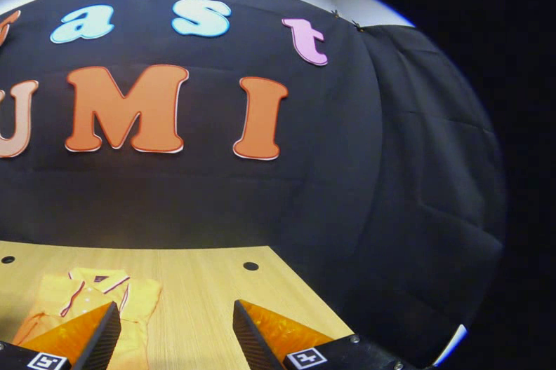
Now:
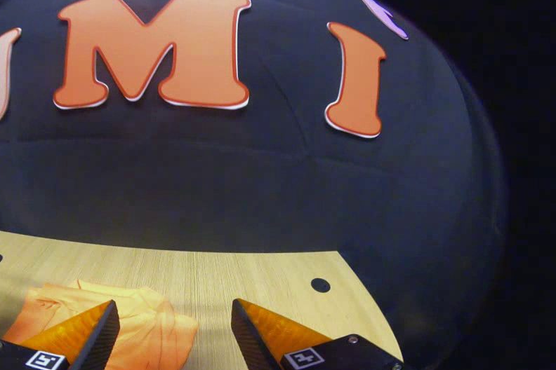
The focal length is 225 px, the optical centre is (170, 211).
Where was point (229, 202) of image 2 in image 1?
[177, 210]
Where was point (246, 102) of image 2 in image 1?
[181, 148]
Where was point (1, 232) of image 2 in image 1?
[7, 242]
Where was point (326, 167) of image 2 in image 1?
[241, 183]
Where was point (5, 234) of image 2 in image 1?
[10, 244]
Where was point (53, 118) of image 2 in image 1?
[62, 156]
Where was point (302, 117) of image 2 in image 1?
[218, 151]
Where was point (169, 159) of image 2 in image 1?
[137, 185]
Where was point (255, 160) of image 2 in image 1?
[191, 183]
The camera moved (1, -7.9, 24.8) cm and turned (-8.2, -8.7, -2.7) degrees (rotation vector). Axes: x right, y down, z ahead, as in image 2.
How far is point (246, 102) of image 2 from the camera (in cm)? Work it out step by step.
Same point in image 1: (181, 148)
Lens distortion: too large to triangulate
Depth ~ 32.6 cm
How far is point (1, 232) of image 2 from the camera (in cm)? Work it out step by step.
Same point in image 1: (7, 242)
Lens distortion: too large to triangulate
Depth ~ 58.2 cm
